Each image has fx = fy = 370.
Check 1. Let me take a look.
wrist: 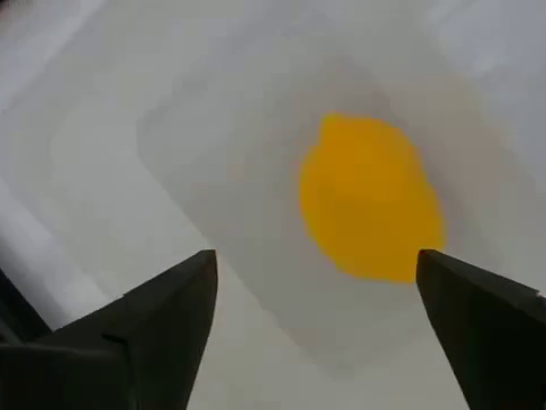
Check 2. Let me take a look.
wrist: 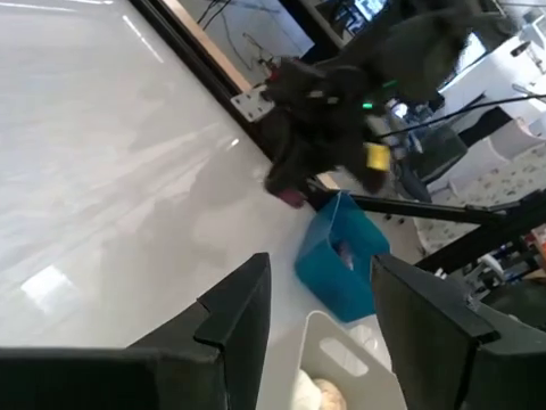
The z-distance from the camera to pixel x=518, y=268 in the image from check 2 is 386.1 cm.
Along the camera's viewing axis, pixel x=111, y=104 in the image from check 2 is 41.1 cm out.
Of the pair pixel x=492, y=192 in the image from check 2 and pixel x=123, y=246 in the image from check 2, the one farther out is pixel x=492, y=192 in the image from check 2.
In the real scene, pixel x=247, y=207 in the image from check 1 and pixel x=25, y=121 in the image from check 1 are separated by 11.9 cm, point to point.
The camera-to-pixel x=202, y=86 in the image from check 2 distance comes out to 59.3 cm.
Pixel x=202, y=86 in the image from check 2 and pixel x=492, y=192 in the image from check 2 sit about 389.0 cm from each other.
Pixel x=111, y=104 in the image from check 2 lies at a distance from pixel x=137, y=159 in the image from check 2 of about 7.7 cm.
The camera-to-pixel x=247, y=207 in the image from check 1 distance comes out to 18.0 cm.
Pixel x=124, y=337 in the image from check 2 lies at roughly 26.9 cm from the camera.
